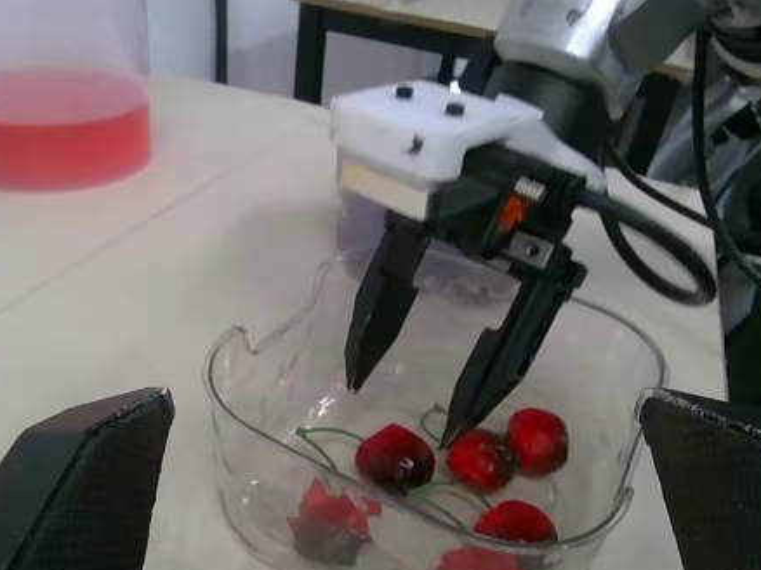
Prompt: If the camera pans steadily, which direction, right or left, keeps the red cherry @ (537, 433) in view the longest?
Response: Right

Prompt: Sorting detections by x ascending, would the red cherry @ (537, 433) come before or after an object sitting exactly at the image centre?
Response: After

